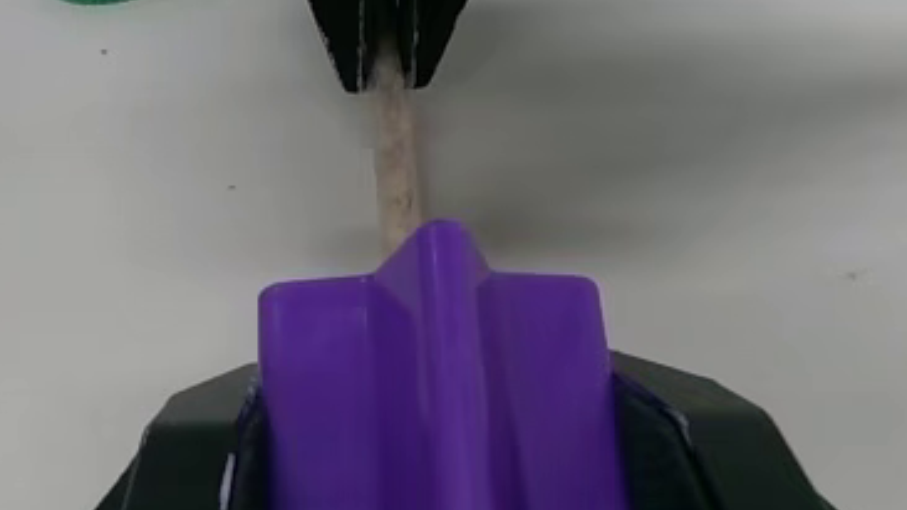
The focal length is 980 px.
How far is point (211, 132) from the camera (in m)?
0.120
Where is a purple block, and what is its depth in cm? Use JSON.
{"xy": [439, 387], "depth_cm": 7.3}
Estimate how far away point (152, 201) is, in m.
0.117
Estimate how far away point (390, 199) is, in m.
0.106
